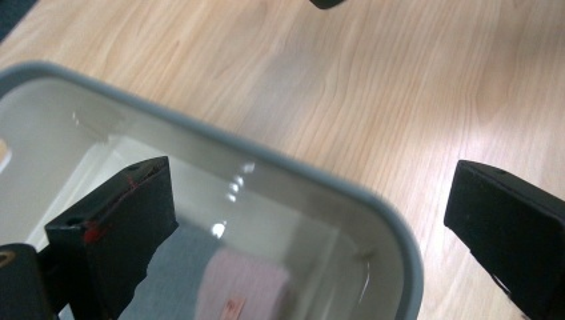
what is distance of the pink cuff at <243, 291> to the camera Roughly 6.3 in
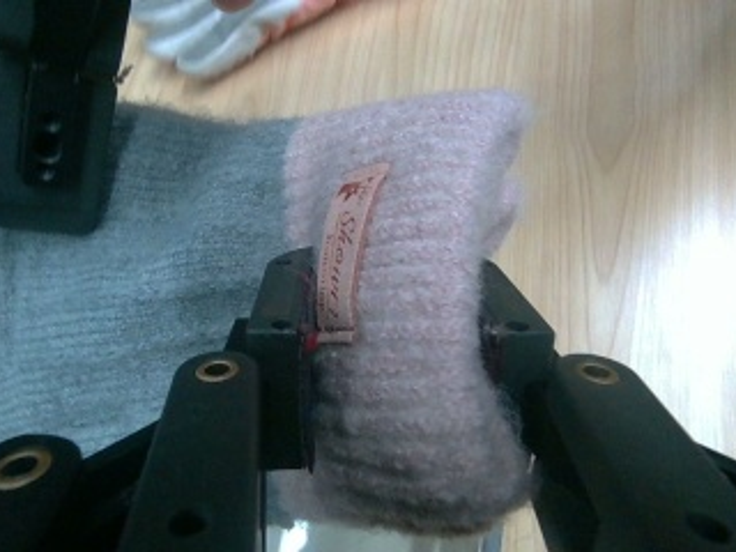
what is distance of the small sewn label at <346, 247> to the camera Roughly 3.5 in
